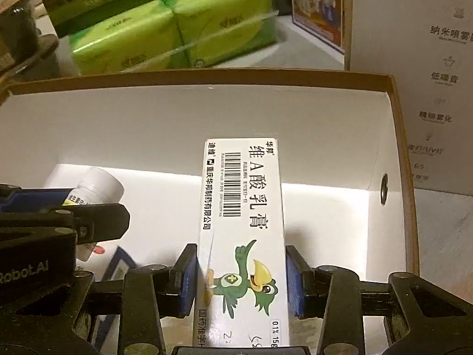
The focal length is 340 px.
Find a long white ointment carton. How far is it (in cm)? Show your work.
Position in the image: (241, 220)
Opposite edges: (198, 242), (284, 242)
Apparent size = 284 - 198 = 86 px
Real size ~ 3.4 cm
Distance from the camera = focal length * real size / apparent size = 340 * 3.4 / 86 = 13.4 cm
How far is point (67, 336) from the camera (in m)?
0.057
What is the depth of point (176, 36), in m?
0.388
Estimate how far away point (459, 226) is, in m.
0.241
